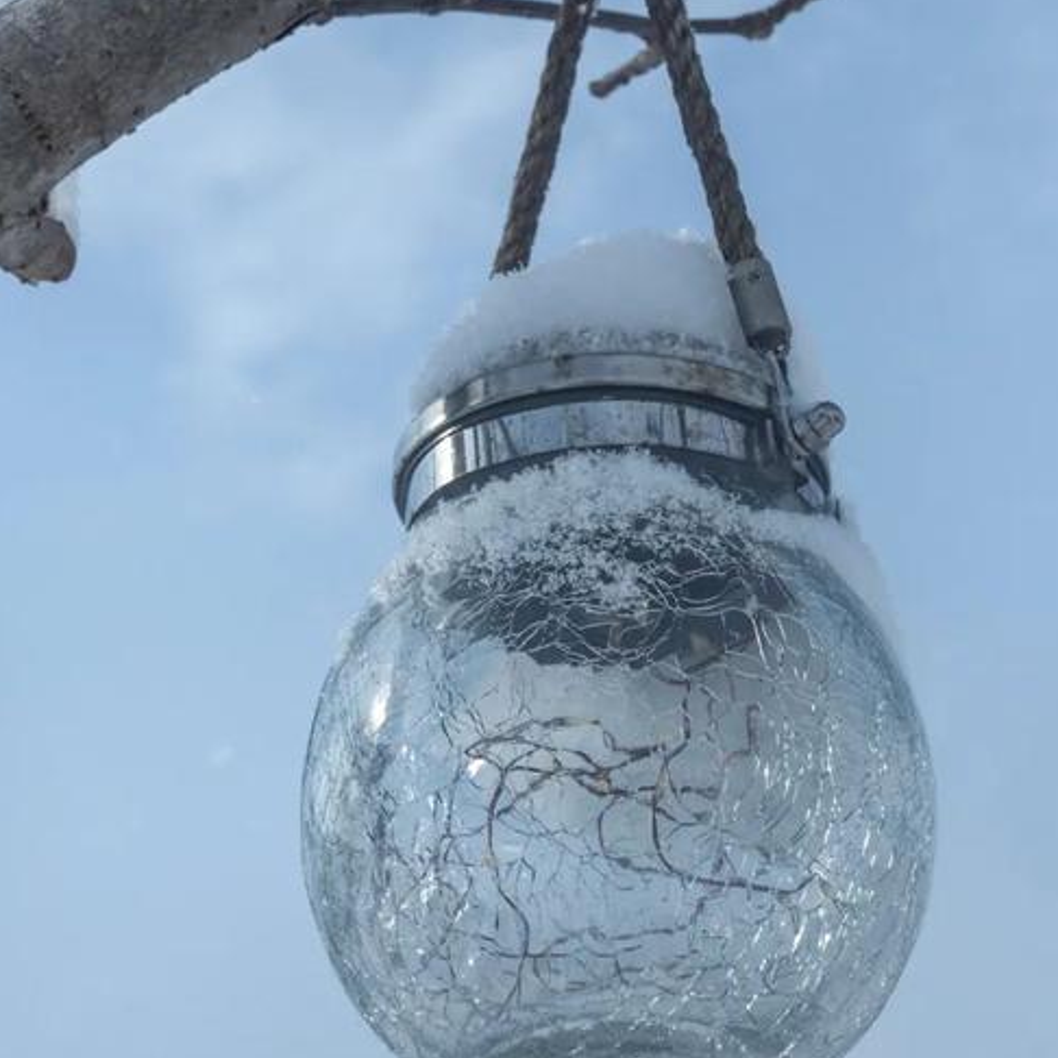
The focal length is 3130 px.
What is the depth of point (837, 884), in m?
0.499
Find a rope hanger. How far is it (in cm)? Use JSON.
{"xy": [680, 68], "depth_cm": 58.0}
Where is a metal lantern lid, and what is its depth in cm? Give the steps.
Pixel: (614, 419)
Endpoints: (406, 432), (841, 419)
Size in pixels = √((841 - 406)² + (432 - 419)²) = 435 px
Actual size ≈ 7.5 cm
Distance from the camera = focal length · actual size / size in pixels = 3130 · 7.5 / 435 = 54.0 cm
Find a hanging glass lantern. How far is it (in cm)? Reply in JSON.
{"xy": [617, 749], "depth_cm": 49.0}
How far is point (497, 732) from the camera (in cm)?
49.5
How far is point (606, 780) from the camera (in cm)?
48.7
